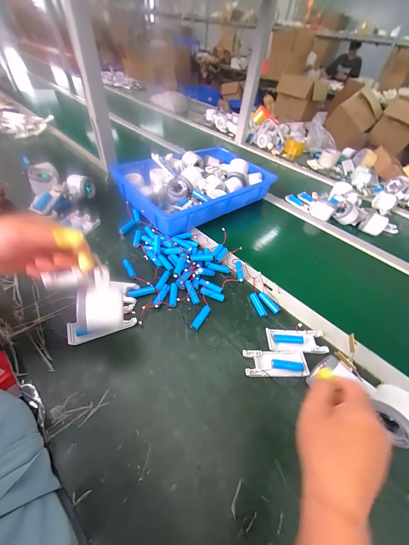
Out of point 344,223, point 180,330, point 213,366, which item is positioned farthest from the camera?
point 344,223

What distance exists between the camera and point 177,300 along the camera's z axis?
0.410 meters

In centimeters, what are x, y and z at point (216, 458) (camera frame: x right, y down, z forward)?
(1.5, 23.8, 26.6)

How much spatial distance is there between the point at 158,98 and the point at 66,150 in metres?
0.905

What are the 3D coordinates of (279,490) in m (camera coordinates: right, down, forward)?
(0.091, 0.264, 0.252)

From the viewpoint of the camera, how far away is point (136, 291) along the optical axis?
0.405 meters

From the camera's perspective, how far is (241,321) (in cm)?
39.8

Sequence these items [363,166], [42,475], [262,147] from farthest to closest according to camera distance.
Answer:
[262,147]
[363,166]
[42,475]

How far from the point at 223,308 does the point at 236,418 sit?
0.181 m

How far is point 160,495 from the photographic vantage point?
0.241 metres

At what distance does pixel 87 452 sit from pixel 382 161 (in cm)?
127.8

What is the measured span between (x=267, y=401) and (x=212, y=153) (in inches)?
29.67

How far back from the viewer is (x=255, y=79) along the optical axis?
84.9 cm

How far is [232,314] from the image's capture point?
1.333ft

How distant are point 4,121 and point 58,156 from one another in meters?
0.293

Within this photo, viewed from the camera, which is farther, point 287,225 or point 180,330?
point 287,225

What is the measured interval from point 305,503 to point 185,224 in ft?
1.560

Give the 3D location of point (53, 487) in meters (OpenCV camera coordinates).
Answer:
(-0.163, 0.234, 0.226)

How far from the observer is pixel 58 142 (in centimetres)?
82.2

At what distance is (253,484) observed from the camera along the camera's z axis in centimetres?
25.4

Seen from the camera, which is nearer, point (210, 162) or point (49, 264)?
point (49, 264)

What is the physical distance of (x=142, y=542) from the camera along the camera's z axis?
214 mm

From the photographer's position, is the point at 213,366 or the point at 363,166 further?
the point at 363,166
